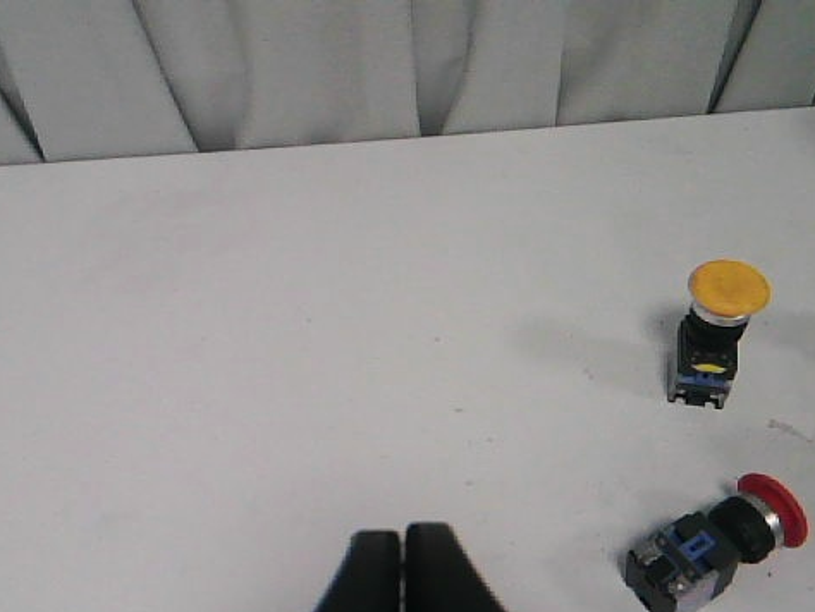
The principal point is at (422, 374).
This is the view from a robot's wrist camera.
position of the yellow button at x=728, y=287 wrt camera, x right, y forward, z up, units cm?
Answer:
(14.7, 40.7, 4.2)
